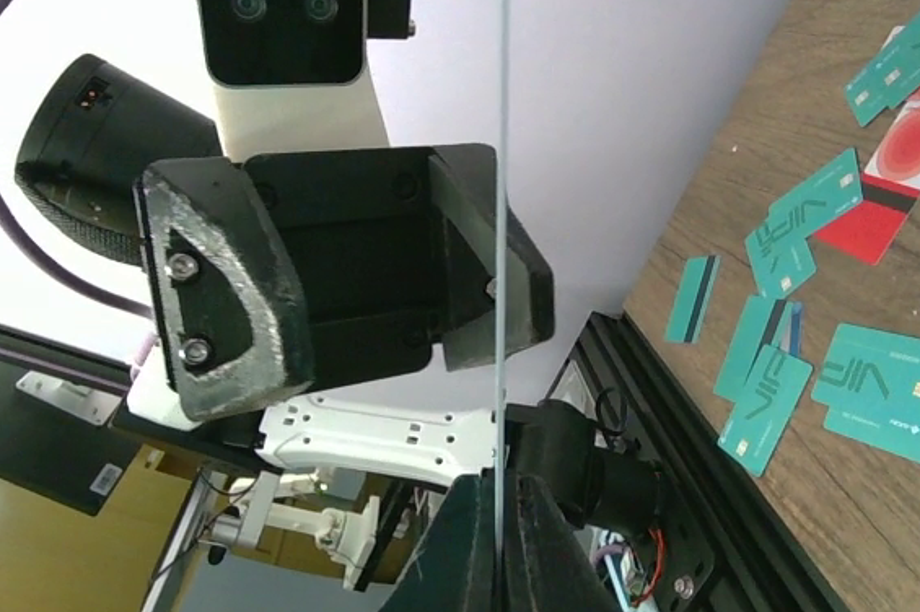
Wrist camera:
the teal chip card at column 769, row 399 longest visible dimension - 85 millimeters.
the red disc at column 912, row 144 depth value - 414 millimeters.
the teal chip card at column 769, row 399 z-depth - 453 millimeters.
